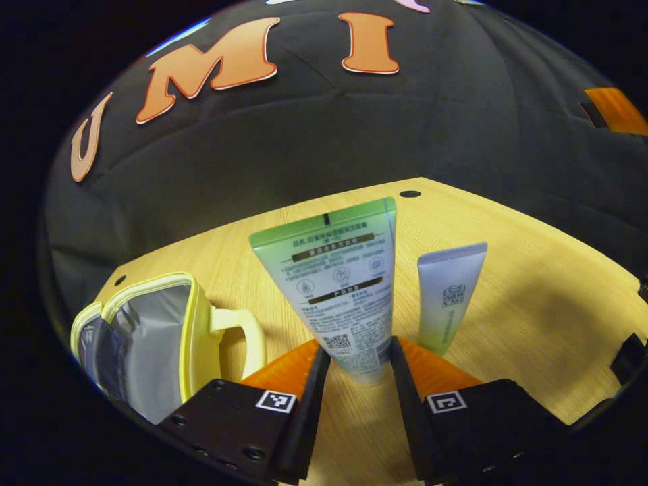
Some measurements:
Operator: farther from camera: the wooden table at [537, 297] than the green-and-white tube at [341, 284]? Return a boolean.
Robot: true
Operator: Check which of point [386, 283] and point [262, 166] is farther from the camera.
Robot: point [262, 166]
Operator: What margin of depth does point [333, 187] have over point [279, 294]?
Robot: 305 mm
Operator: Pick the farther one: point [268, 120] or point [501, 194].
Robot: point [501, 194]
